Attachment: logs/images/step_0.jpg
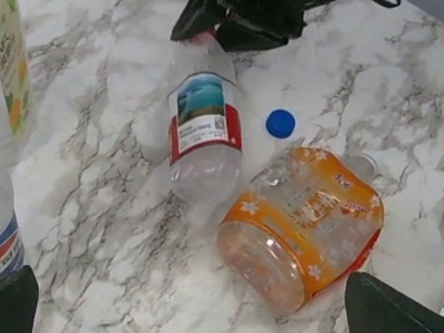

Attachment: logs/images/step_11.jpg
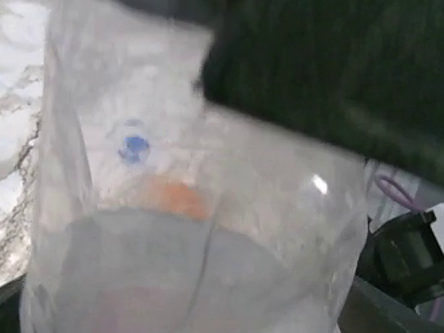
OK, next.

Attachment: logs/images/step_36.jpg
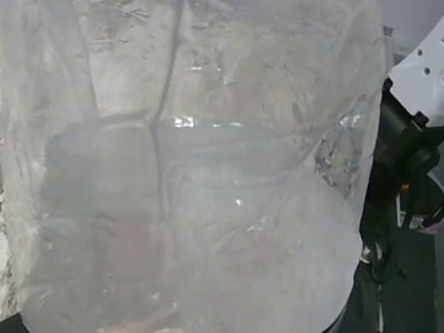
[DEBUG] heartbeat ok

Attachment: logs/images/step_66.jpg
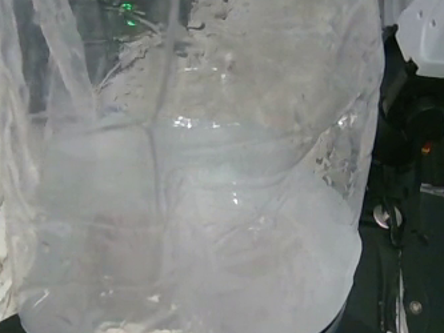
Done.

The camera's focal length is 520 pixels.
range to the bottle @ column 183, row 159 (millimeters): 77
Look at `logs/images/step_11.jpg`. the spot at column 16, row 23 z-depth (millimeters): 570
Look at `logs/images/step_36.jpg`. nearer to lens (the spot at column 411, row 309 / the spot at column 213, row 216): spot at column 213, row 216
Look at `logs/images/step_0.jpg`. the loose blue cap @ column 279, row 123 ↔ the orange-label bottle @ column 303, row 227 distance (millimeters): 153
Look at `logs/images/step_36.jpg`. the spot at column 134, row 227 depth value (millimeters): 58
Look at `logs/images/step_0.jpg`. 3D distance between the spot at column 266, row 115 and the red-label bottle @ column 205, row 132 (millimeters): 186
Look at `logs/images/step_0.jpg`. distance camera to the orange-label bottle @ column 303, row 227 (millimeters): 443
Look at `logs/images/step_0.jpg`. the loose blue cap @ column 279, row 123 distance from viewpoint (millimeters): 561
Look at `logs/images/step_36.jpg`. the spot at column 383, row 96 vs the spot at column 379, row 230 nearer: spot at column 383, row 96
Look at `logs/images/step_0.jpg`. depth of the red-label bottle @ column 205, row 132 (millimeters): 401
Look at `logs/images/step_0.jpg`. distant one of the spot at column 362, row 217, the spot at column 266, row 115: spot at column 266, row 115
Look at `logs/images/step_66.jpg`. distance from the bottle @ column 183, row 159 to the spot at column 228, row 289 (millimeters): 20
